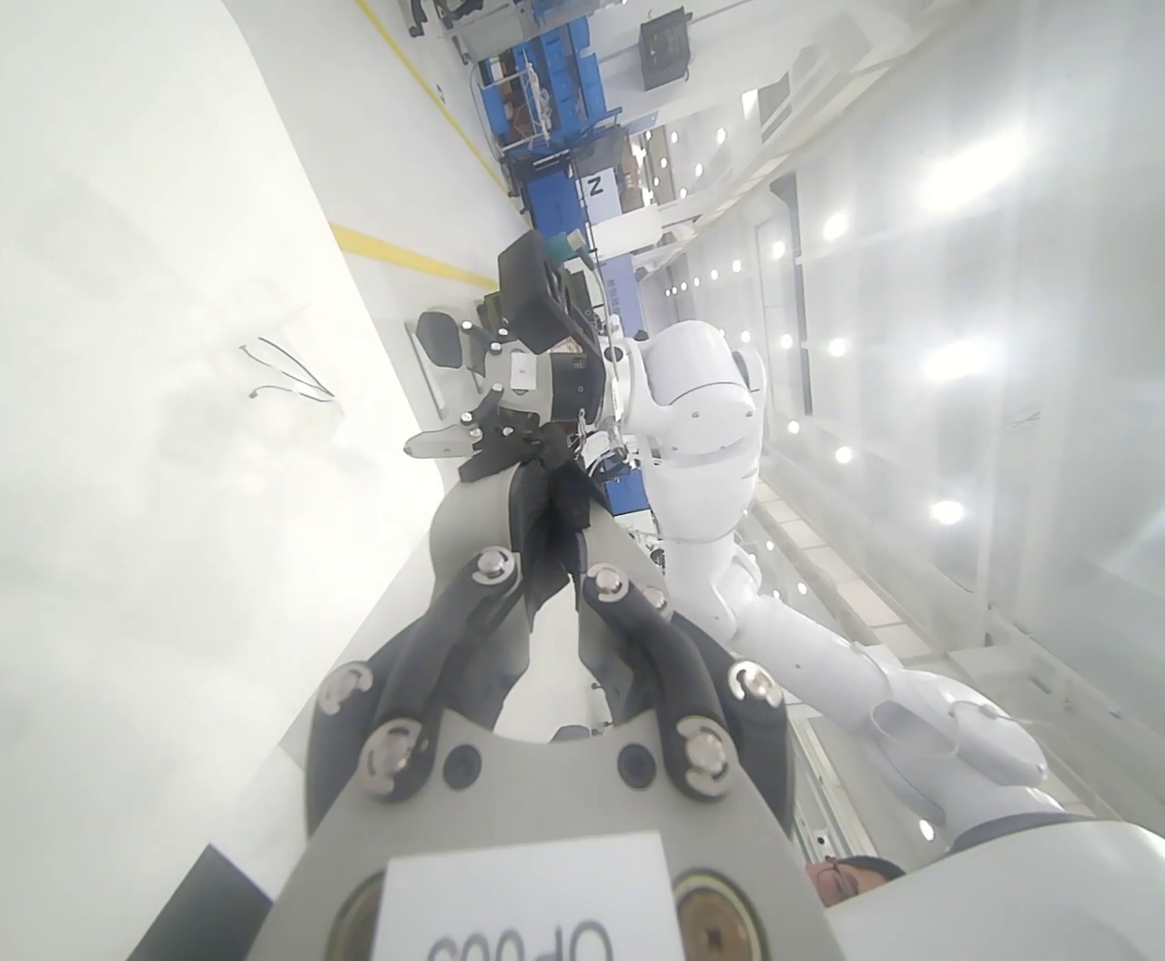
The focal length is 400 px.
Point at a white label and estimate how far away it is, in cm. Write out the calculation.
Location: (588, 899)
Edges: (383, 896), (672, 896)
Apparent span = 672 − 383 = 289 px
Real span ≈ 3.4 cm
Depth = focal length × real span / apparent span = 400 × 3.4 / 289 = 4.7 cm
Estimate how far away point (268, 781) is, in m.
0.590
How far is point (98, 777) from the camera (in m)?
0.200
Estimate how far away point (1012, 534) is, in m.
4.060
